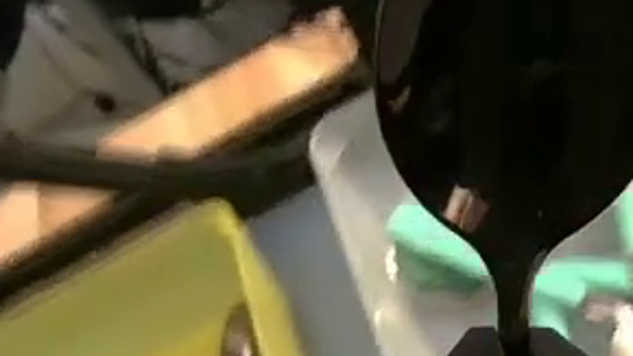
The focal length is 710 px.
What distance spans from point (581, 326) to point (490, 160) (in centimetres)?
23.3

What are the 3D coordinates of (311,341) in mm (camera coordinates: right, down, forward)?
(-2, 89, 385)

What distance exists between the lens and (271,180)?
0.46 metres

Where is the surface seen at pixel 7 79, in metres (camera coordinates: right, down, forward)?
(-0.645, -0.203, 1.706)

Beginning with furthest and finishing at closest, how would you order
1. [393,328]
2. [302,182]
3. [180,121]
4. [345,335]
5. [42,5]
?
[42,5]
[180,121]
[302,182]
[345,335]
[393,328]

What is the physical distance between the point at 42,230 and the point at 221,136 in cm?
15.3

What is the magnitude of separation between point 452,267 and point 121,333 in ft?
0.65

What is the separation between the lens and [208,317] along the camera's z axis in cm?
41.7

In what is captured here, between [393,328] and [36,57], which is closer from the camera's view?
[393,328]

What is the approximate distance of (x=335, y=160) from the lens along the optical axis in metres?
0.39

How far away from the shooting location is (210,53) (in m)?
1.64

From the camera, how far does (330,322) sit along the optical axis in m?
0.39

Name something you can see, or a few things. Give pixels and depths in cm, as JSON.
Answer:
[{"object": "dark spoon", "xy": [524, 53], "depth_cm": 9.6}]

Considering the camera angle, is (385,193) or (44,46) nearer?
(385,193)

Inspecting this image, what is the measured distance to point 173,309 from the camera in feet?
1.36

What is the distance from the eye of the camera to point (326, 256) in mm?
423

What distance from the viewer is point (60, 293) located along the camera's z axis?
408mm

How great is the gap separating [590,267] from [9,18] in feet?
4.84
